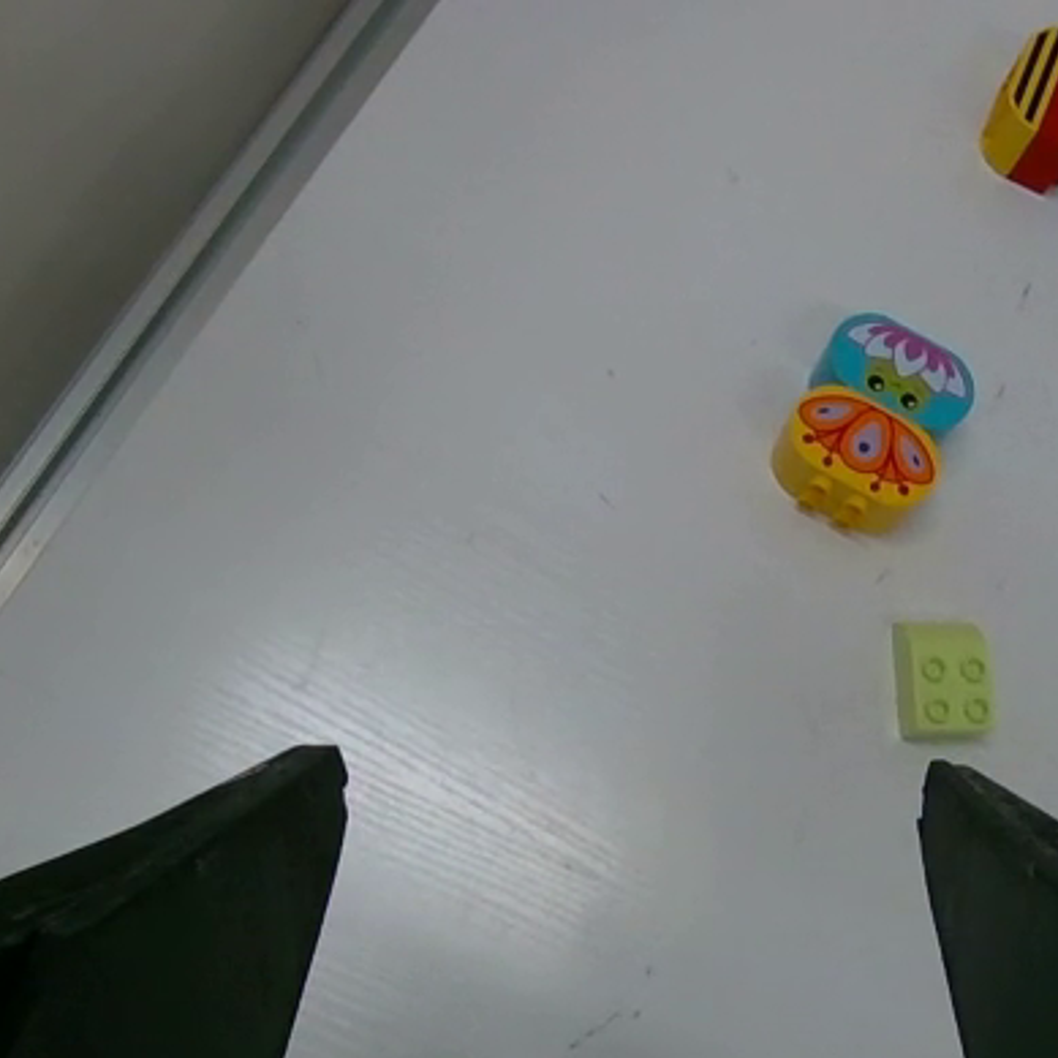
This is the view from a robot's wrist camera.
Operator: If the hand sits mid-frame, which side of it, left or right, has more room to spare because of the green brick at (945, 686)?
1: right 2: left
Robot: 2
Operator: Which side of the green brick at (945, 686) do I nudge, left or right, so it ends up closer to the middle of the image?
1: right 2: left
Robot: 1
